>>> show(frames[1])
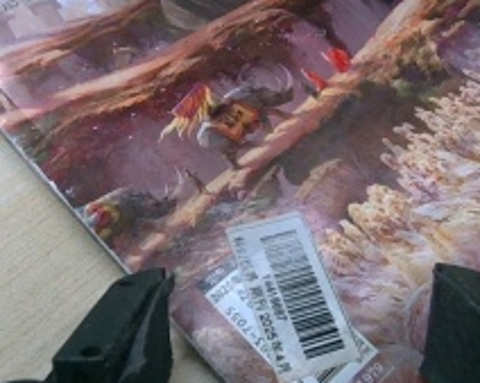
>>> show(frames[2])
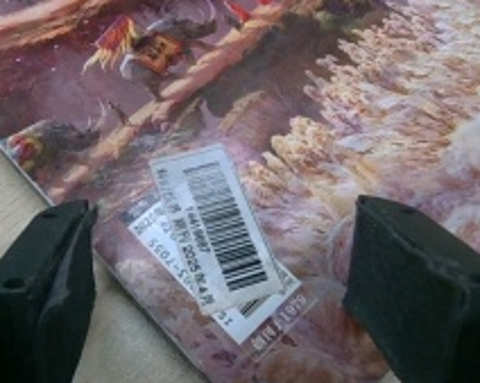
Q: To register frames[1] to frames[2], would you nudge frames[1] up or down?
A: Up.
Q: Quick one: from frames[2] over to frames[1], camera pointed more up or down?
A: Up.
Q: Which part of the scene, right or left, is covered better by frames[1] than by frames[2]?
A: Left.
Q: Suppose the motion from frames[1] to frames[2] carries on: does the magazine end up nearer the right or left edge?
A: Left.
